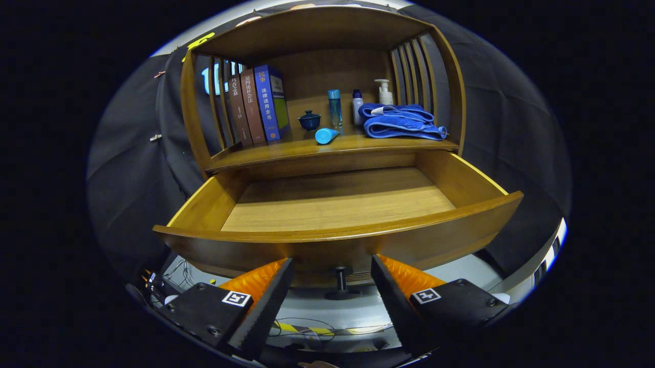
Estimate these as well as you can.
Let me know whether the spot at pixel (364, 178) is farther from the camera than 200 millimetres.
Yes.

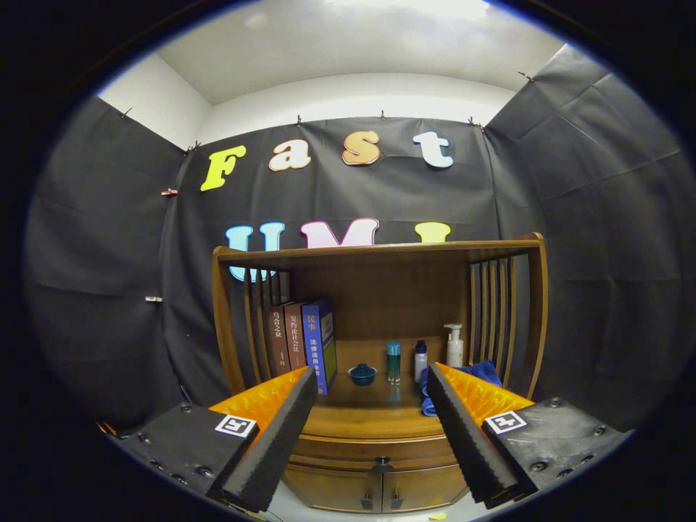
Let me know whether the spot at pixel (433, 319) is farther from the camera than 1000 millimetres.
No.

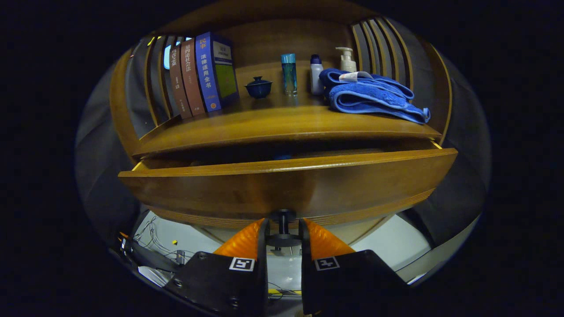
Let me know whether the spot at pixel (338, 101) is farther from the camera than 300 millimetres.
No.

